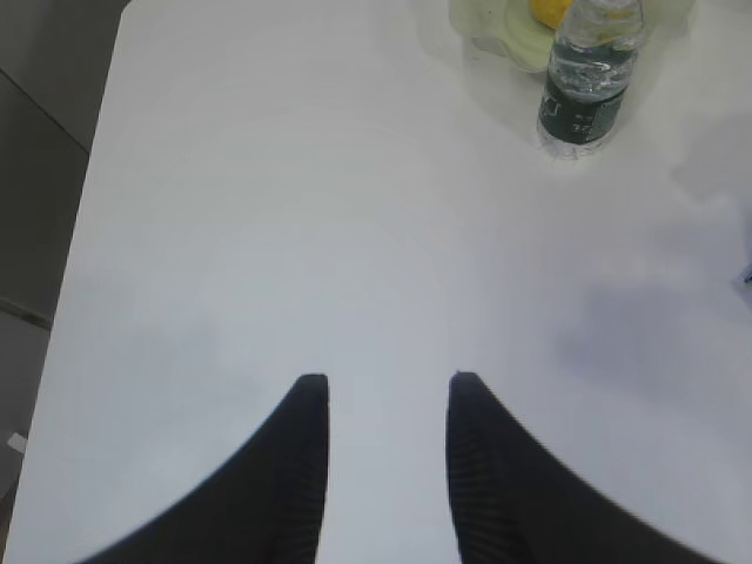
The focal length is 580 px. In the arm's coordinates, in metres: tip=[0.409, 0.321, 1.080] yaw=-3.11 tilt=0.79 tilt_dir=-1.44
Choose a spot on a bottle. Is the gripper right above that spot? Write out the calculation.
Bottle: pixel (599, 35)
Where the gripper would land: (426, 488)
Error right in the image ≈ 0.124 m
Error up in the image ≈ 0.274 m
Image right, in the arm's axes = (cos(yaw), sin(yaw)) = (cos(-3.11), sin(-3.11)) = (-1.000, -0.032)
Image up, in the arm's axes = (-sin(yaw), cos(yaw)) = (0.032, -1.000)
Move = error right × image right + error up × image up = 0.124 × (-1.000, -0.032) + 0.274 × (0.032, -1.000) = (-0.115, -0.278) m
New position = tip + move = (0.409, 0.321) + (-0.115, -0.278) = (0.294, 0.043) m
Length of the move = √((-0.115)² + (-0.278)²) = 0.301 m
Lined up (within 0.02 m)? 0.301 ≥ 0.02, so no
